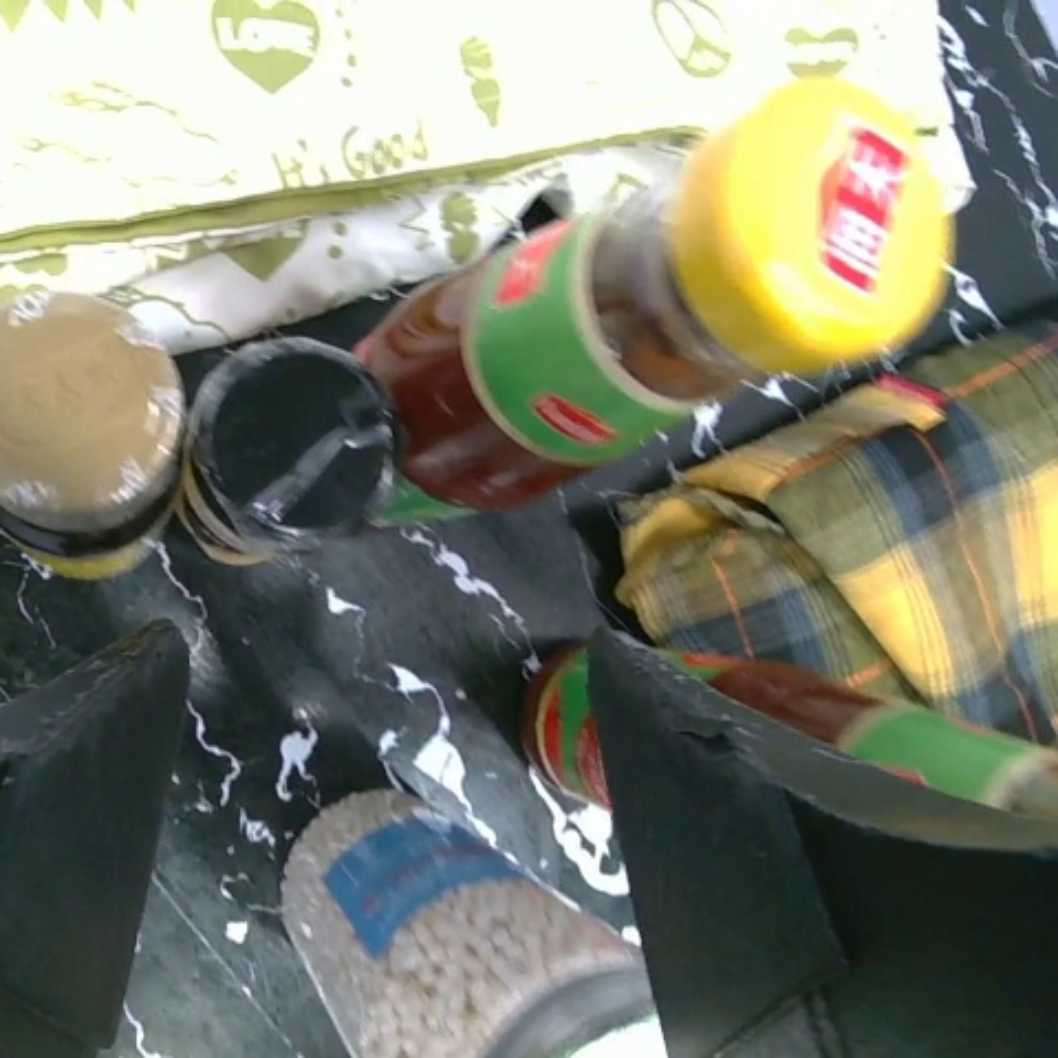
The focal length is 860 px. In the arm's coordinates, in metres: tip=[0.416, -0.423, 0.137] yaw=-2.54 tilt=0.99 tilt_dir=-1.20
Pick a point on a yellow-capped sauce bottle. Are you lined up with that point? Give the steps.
Yellow-capped sauce bottle: at (785, 247)
Where the gripper would land if lowered straight down: (264, 631)
Gap right in the picture ≈ 0.021 m
Gap up in the picture ≈ 0.047 m
Picture right, in the arm's axes = (cos(yaw), sin(yaw)) = (cos(-2.54), sin(-2.54)) = (-0.824, -0.566)
Picture up, in the arm's axes = (-sin(yaw), cos(yaw)) = (0.566, -0.824)
Move = gap right · picture right + gap up · picture up = 0.021 · (-0.824, -0.566) + 0.047 · (0.566, -0.824) = (0.009, -0.051) m
Target = tip + move = (0.416, -0.423) + (0.009, -0.051) = (0.425, -0.474) m
Distance to move = √(0.009² + (-0.051)²) = 0.052 m
Lined up (within 0.02 m)? 0.052 ≥ 0.02, so no
